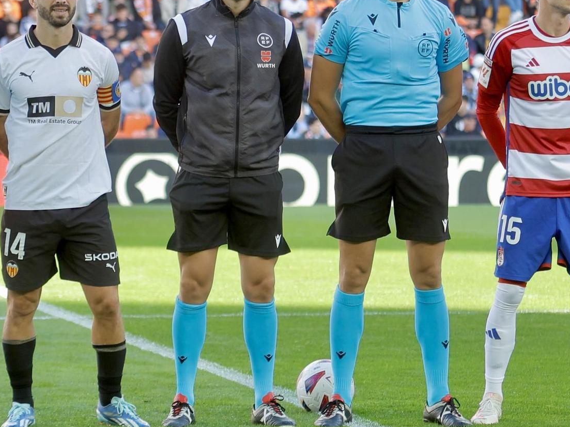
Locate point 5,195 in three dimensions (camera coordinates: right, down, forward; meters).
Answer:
(-1.24, -0.08, 11.77)

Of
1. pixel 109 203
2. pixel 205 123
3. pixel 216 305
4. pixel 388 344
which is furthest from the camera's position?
pixel 109 203

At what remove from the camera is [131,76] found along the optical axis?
1666 inches

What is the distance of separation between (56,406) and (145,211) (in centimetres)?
2415

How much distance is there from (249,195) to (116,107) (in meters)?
0.87

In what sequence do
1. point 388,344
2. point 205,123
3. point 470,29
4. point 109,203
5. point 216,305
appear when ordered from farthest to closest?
1. point 470,29
2. point 109,203
3. point 216,305
4. point 388,344
5. point 205,123

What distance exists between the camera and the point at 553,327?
17.4 m

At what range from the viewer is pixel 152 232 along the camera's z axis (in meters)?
31.1

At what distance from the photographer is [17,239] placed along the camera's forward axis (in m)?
11.3

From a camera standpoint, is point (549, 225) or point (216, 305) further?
point (216, 305)

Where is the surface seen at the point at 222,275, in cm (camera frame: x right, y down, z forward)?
(-55, 55, 2327)

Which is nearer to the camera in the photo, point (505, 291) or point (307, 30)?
point (505, 291)

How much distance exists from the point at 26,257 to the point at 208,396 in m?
1.91

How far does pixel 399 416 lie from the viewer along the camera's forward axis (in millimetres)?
11818

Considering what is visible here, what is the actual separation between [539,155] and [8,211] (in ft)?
7.68

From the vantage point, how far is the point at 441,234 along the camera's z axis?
11.6m

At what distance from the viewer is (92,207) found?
11437 mm

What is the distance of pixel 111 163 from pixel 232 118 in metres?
26.2

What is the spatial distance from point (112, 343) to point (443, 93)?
1941 mm

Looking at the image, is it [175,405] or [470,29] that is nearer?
[175,405]

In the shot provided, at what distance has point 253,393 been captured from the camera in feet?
43.2

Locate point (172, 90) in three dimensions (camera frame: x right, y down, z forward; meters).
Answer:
(-0.50, -0.55, 11.67)

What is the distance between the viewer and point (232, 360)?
15.1 m
